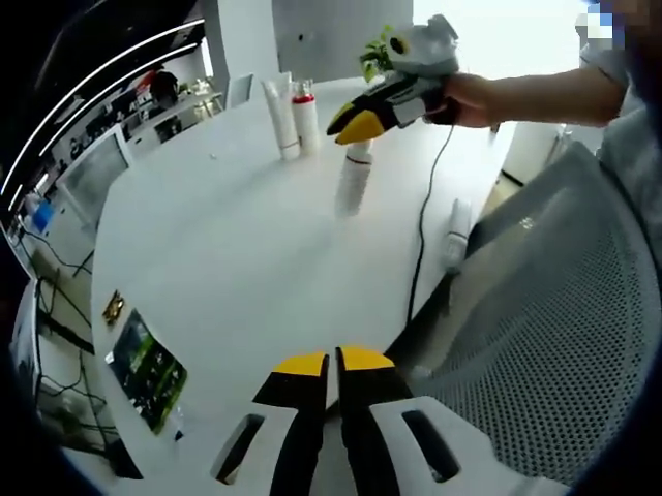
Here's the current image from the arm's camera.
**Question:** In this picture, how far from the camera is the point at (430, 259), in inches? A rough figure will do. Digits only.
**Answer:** 10

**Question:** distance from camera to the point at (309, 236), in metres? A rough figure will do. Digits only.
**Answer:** 0.29

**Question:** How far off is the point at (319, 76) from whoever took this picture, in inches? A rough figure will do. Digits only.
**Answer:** 96

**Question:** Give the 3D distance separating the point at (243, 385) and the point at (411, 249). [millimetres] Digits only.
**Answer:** 252

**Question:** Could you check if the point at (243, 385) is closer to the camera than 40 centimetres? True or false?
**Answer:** true

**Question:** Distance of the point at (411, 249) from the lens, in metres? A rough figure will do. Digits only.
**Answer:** 0.27

